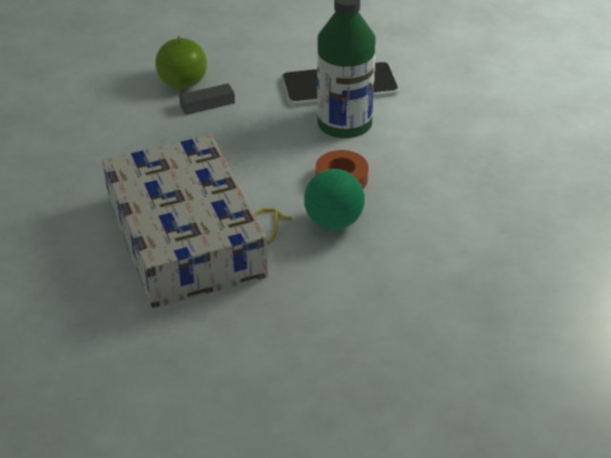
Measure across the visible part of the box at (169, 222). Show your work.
Physical size: about 13.7 cm
Endpoints: (122, 235), (246, 201)
Size in pixels = sqrt((246 - 122)^2 + (235 - 201)^2) = 129 px
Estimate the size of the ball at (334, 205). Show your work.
Physical size: about 6.5 cm
Endpoints: (334, 169), (334, 229)
Size in pixels = 229 - 169 = 60 px
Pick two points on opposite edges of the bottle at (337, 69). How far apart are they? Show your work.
Physical size: about 6.6 cm
Endpoints: (317, 69), (373, 69)
Size in pixels = 373 - 317 = 56 px
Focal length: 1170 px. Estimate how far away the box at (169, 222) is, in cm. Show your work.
Distance = focal length * physical size / size in pixels = 1170 * 13.7 / 129 = 124.3 cm
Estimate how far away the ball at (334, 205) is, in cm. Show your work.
Distance = focal length * physical size / size in pixels = 1170 * 6.5 / 60 = 126.8 cm
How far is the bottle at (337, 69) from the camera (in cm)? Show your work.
Distance = focal length * physical size / size in pixels = 1170 * 6.6 / 56 = 137.9 cm
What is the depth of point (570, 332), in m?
1.171
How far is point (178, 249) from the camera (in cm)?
118.1
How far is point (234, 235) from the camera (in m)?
1.197
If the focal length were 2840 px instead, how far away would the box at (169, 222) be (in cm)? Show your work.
Distance = focal length * physical size / size in pixels = 2840 * 13.7 / 129 = 301.6 cm
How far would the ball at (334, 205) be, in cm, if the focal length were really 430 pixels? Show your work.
Distance = focal length * physical size / size in pixels = 430 * 6.5 / 60 = 46.6 cm
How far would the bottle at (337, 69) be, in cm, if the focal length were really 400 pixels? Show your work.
Distance = focal length * physical size / size in pixels = 400 * 6.6 / 56 = 47.1 cm
